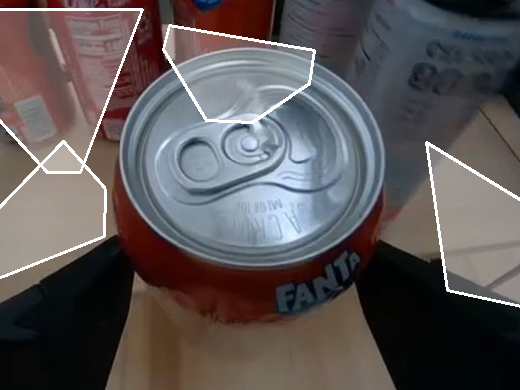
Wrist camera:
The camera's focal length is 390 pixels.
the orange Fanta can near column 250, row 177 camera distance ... 3 in
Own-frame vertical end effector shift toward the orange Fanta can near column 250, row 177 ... Up
